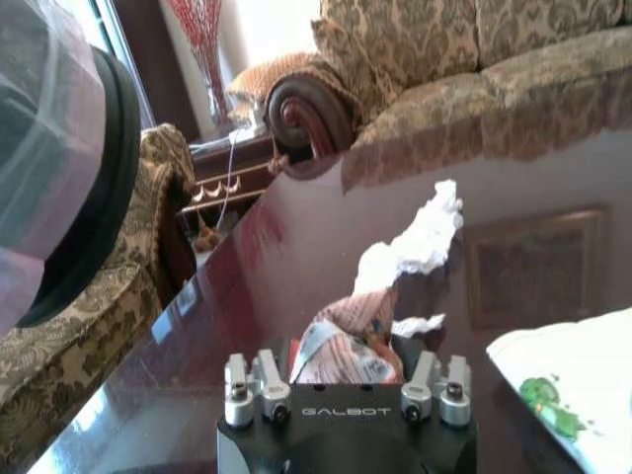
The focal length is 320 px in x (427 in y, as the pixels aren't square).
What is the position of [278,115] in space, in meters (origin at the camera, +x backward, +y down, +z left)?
(-1.275, -0.376, 0.158)

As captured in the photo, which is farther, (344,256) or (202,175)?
(202,175)

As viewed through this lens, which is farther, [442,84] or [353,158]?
[442,84]

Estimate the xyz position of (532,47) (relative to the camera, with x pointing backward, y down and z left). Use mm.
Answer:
(-1395, -634, -936)

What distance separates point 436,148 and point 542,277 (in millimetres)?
389

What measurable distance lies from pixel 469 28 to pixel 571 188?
1354mm

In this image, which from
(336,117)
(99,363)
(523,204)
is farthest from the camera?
(336,117)

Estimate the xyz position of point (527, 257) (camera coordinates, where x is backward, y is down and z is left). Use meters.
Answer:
(-0.309, 0.012, -0.203)

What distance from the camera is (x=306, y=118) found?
124.2cm

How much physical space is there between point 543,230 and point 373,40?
147.0cm

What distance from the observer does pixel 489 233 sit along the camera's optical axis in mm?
360

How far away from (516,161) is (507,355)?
1.169ft

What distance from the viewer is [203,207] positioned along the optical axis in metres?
1.624

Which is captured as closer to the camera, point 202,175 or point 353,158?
point 353,158

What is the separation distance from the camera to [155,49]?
6.969ft

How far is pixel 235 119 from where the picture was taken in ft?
6.341

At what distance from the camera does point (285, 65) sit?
1710mm

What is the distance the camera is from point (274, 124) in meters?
1.308

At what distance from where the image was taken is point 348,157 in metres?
0.774

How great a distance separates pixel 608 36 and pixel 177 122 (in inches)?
90.06

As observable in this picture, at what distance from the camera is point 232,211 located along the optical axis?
5.280 ft

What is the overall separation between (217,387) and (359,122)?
1.117m

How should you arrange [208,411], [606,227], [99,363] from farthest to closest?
1. [99,363]
2. [606,227]
3. [208,411]
